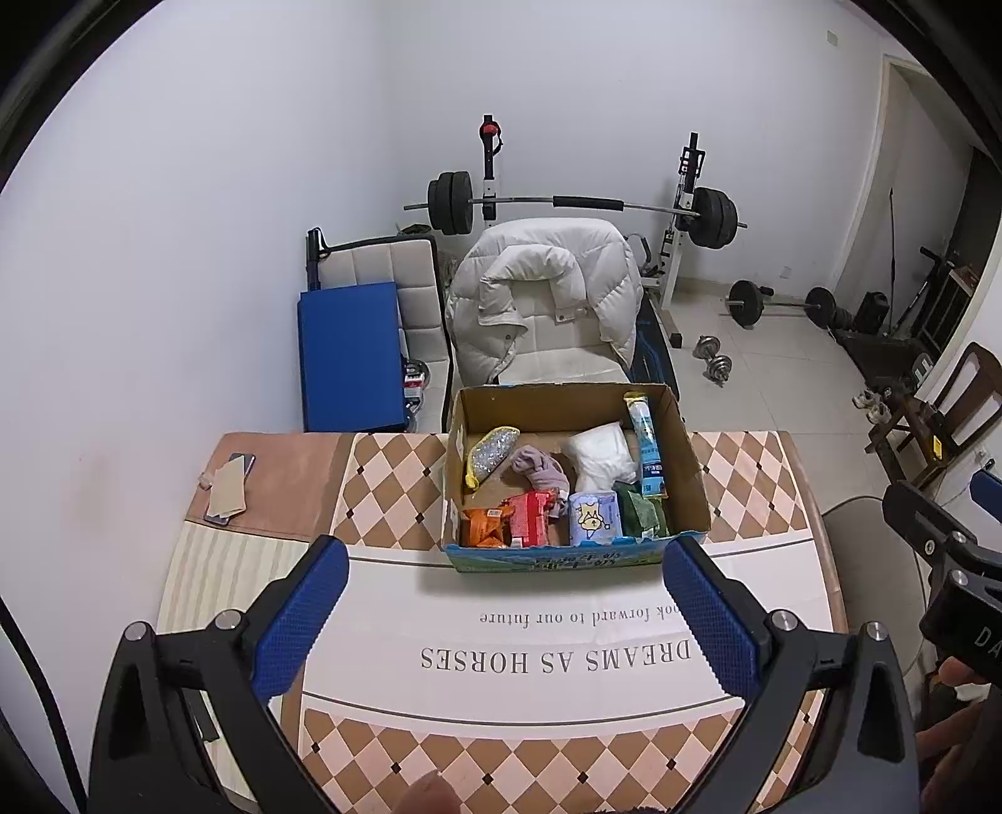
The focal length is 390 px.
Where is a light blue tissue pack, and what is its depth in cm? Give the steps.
Position in the image: (592, 516)
Endpoints: (569, 520), (620, 518)
Span in the image = √((620 - 569)² + (520 - 518)²) = 51 px
Real span ≈ 7.0 cm
Distance from the camera = focal length × real span / span in the image = 390 × 7.0 / 51 = 53.5 cm
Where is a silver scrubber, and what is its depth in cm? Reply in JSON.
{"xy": [492, 451], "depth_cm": 58.2}
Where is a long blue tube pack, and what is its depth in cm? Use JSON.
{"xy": [645, 431], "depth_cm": 54.5}
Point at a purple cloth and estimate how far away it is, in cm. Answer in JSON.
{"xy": [538, 467], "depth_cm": 55.5}
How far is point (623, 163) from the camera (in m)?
1.614
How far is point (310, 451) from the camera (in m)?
0.648
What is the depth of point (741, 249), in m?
1.924
